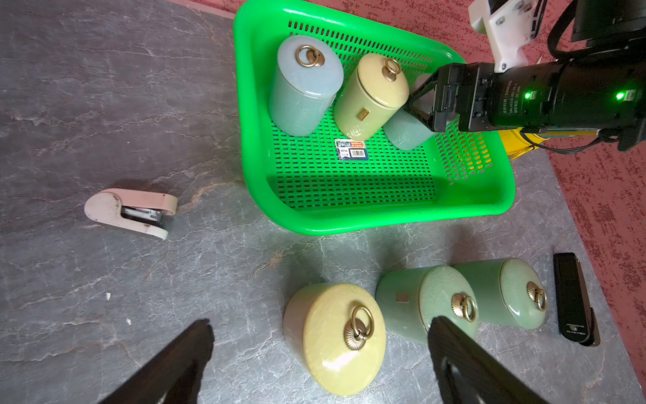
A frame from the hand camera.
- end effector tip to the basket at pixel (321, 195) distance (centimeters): 22.7
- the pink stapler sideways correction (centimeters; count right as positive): -18.3
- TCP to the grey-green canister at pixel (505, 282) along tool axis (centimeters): 14.5
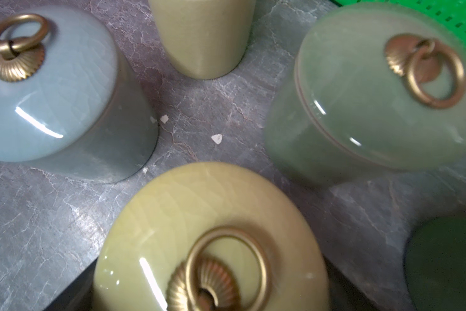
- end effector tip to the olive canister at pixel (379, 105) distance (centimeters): 9.3
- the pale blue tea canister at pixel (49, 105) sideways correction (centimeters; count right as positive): -6.8
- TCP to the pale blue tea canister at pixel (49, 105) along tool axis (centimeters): 2.4
